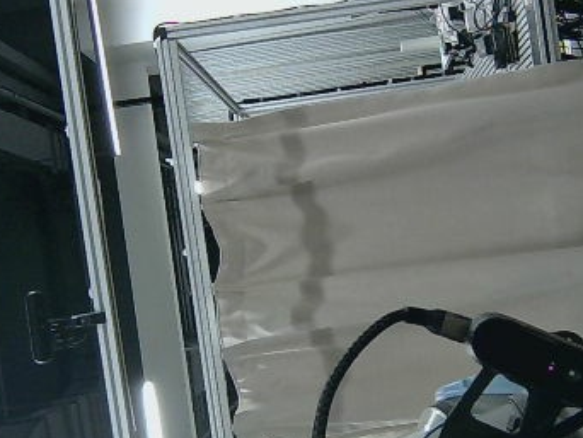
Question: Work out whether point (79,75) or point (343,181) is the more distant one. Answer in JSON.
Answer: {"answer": "point (343,181)"}

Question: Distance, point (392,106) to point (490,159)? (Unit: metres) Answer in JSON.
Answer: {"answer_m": 0.28}

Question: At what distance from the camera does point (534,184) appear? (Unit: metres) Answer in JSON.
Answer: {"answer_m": 1.93}

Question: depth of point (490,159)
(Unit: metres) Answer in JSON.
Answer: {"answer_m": 1.94}

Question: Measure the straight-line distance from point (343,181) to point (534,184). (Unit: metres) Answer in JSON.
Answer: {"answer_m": 0.48}

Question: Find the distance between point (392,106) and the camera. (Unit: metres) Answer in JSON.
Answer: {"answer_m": 1.97}

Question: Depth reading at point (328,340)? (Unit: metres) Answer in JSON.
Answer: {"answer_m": 1.99}

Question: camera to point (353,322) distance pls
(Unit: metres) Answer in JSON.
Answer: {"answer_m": 1.98}

